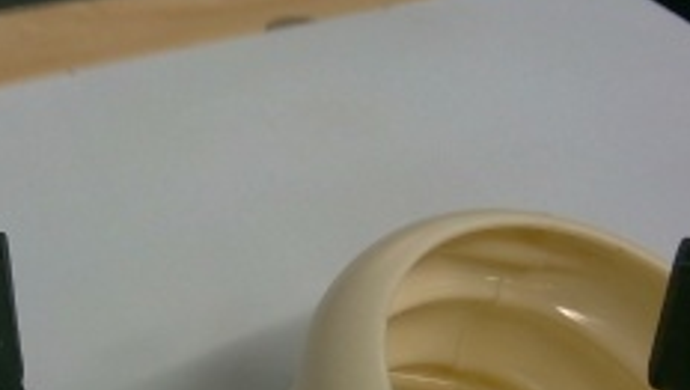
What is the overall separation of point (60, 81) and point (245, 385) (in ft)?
0.604

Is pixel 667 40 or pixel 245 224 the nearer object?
pixel 245 224

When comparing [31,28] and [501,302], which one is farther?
[31,28]

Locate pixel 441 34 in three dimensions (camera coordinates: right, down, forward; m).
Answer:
(0.057, -0.097, 0.406)

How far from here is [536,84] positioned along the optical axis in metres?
0.384

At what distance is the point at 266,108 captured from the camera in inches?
12.64

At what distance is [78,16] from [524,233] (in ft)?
1.084

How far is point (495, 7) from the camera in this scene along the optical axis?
0.445 metres

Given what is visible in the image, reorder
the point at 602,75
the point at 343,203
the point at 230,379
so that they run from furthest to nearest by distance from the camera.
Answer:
the point at 602,75
the point at 343,203
the point at 230,379

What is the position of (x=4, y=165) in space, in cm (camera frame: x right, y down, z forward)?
(-14.3, -1.3, 25.9)

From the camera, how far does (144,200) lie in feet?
0.856

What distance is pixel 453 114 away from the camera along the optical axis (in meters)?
0.348

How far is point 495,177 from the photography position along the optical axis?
31.8 centimetres

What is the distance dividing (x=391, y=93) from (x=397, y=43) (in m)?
0.053

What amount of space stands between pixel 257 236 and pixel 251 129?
67 millimetres

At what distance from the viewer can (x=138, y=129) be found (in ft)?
0.957

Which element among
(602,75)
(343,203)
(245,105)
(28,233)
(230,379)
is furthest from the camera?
(602,75)

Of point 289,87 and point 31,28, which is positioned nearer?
point 289,87

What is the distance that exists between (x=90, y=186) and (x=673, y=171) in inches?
11.29

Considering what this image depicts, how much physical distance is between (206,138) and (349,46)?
0.388ft

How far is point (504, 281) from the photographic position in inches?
6.21

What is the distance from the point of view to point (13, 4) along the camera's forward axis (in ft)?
4.752

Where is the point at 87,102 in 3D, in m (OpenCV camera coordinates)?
(-0.122, -0.044, 0.297)
